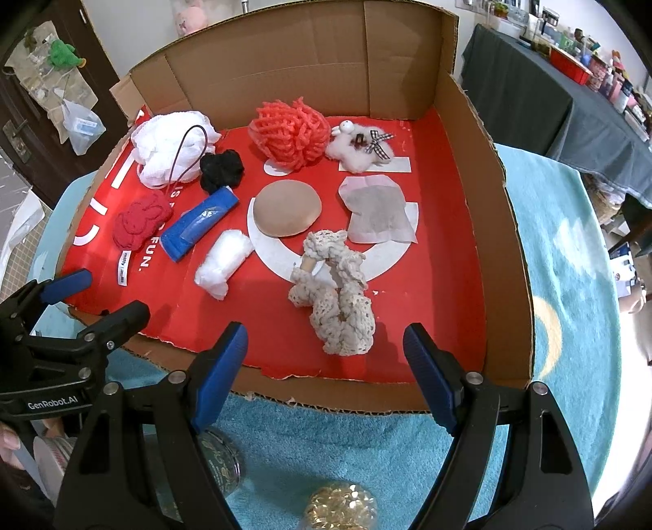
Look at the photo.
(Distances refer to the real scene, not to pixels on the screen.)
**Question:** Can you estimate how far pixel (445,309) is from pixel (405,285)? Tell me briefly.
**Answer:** 3.2 centimeters or so.

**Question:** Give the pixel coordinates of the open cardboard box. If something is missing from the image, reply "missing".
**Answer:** (481,171)

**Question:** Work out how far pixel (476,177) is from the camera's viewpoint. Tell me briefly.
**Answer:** 13.1 centimeters or so.

